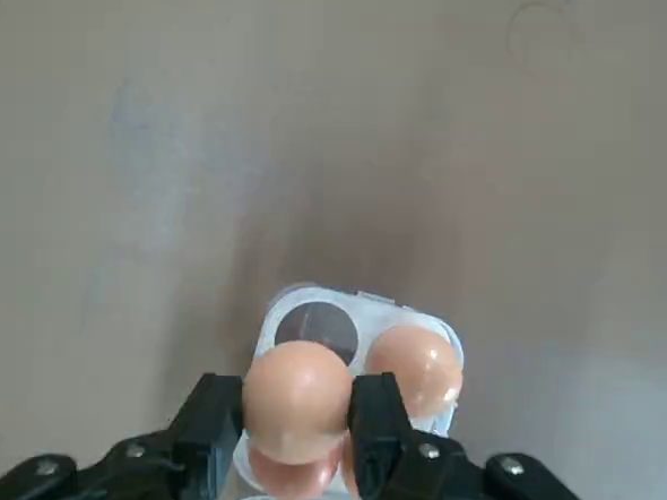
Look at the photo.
camera to the spot at pixel (332, 32) distance pls
[A] 47.0 centimeters
[B] 23.6 centimeters
[C] 93.6 centimeters
-> [B]
Report the depth value at the spot at pixel (152, 50).
[A] 13.9 centimeters
[B] 8.9 centimeters
[C] 21.9 centimeters
-> [C]
Is the spot at pixel (98, 126) more than 10 centimeters from where the picture was taken?
[A] Yes
[B] No
-> [A]
Can you estimate how far the spot at pixel (175, 11) is from the spot at pixel (130, 307)?
[A] 7.0 centimeters
[B] 15.3 centimeters
-> [B]
What's the depth to the spot at pixel (28, 186)?
[A] 33.7 centimeters
[B] 21.2 centimeters
[C] 53.6 centimeters
-> [B]
What's the distance between the spot at pixel (28, 186) and the spot at pixel (152, 50)?
[A] 5.7 centimeters
[B] 9.1 centimeters
-> [B]
How much distance separates the camera from the spot at pixel (130, 307)?
[A] 48.9 centimeters
[B] 22.4 centimeters
-> [B]
